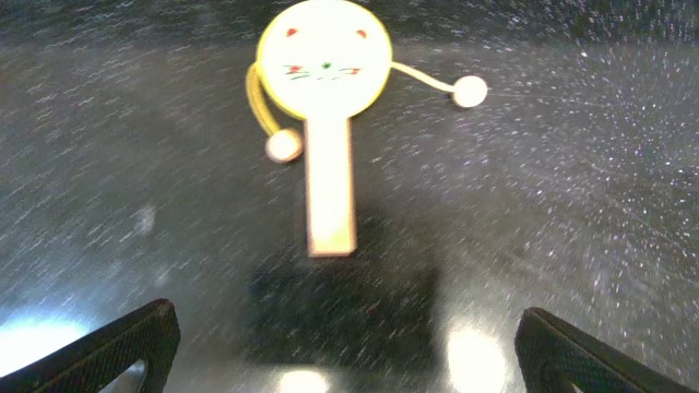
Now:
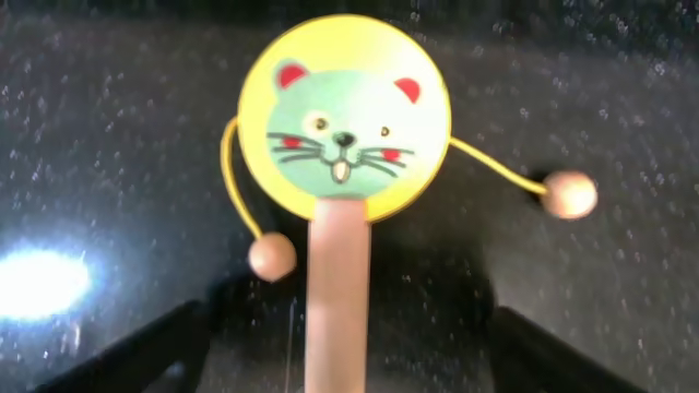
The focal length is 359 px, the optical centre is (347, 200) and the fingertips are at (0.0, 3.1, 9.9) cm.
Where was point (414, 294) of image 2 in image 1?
[380, 170]
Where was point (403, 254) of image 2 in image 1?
[372, 144]
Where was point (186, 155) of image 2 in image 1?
[221, 93]
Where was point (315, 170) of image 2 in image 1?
[310, 84]
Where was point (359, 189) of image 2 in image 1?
[338, 92]
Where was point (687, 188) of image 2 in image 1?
[548, 88]
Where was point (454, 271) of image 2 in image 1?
[407, 151]
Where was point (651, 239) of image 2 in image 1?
[531, 122]
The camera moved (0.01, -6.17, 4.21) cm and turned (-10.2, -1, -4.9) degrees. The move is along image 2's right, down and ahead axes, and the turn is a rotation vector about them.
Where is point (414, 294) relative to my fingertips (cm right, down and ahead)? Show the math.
Same point in image 1: (380, 170)
Lens distortion: small
With the camera's turn undone = (380, 170) rotated by (10.2, 1, 4.9) degrees = (393, 107)
Disparity in y = 107 - 294 = -187 px
Pixels from centre = 107 - 200 = -93 px
Depth = (focal length * move down - pixels from centre * move ahead) / disparity = (359 * (-6.17) - (-93) * 4.21) / (-187) = (-2215.03 - (-391.53)) / (-187) = -1823.5 / (-187) = 9.8 cm
Right of the camera = (x - centre x) * depth / focal length = (414 - 347) * 9.8 / 359 = 1.8 cm
Down from the camera = (y - centre y) * depth / focal length = (294 - 200) * 9.8 / 359 = 2.6 cm
From the fingertips = (right, down, depth) - fingertips = (1.8, 2.6, 9.8) - (0.0, 3.1, 9.9) = (1.8, -0.5, -0.1) cm
Would the fingertips close on that exact spot? yes
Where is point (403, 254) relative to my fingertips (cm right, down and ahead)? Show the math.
Same point in image 1: (372, 144)
Lens distortion: small
With the camera's turn undone = (372, 144) rotated by (10.2, 1, 4.9) degrees = (387, 79)
Disparity in y = 79 - 254 = -175 px
Pixels from centre = 79 - 200 = -121 px
Depth = (focal length * move down - pixels from centre * move ahead) / disparity = (359 * (-6.17) - (-121) * 4.21) / (-175) = (-2215.03 - (-509.41)) / (-175) = -1705.62 / (-175) = 9.7 cm
Right of the camera = (x - centre x) * depth / focal length = (403 - 347) * 9.7 / 359 = 1.5 cm
Down from the camera = (y - centre y) * depth / focal length = (254 - 200) * 9.7 / 359 = 1.5 cm
From the fingertips = (right, down, depth) - fingertips = (1.5, 1.5, 9.7) - (0.0, 3.1, 9.9) = (1.5, -1.6, -0.2) cm
Would the fingertips close on that exact spot? maybe
